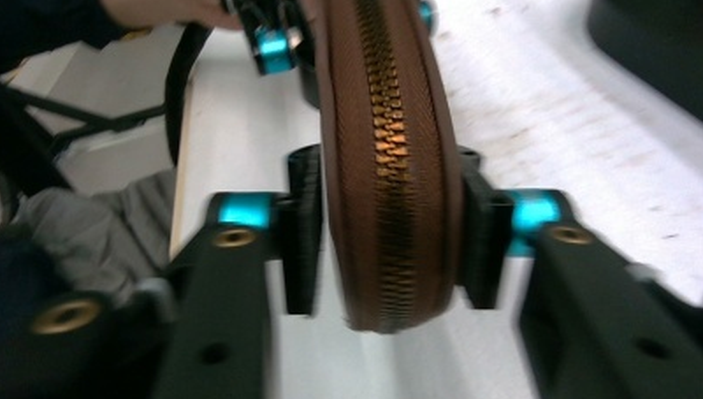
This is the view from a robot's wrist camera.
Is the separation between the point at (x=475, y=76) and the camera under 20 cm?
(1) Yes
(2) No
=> 2
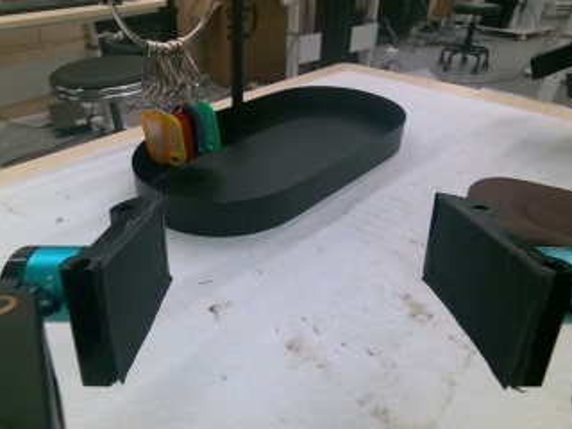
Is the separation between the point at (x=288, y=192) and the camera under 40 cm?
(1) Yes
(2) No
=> 1
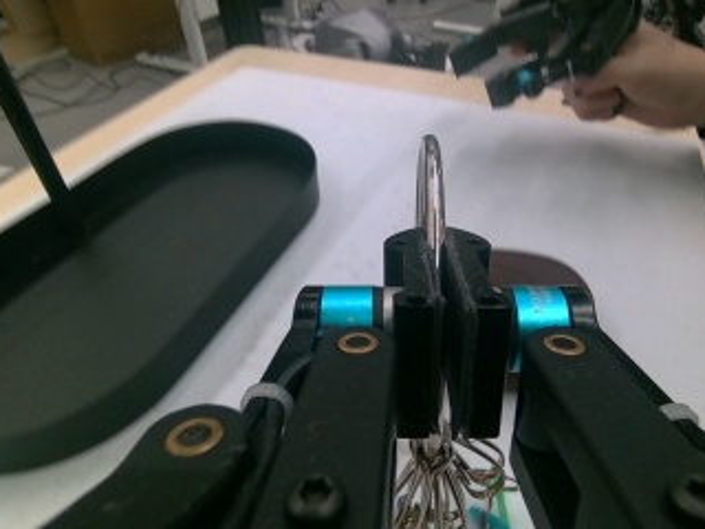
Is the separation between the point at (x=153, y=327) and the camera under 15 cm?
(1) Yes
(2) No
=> 2
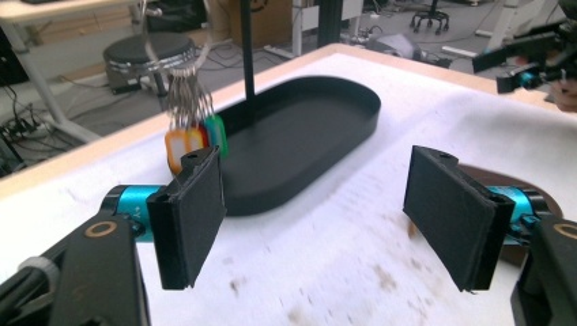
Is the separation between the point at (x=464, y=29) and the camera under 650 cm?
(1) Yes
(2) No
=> 1
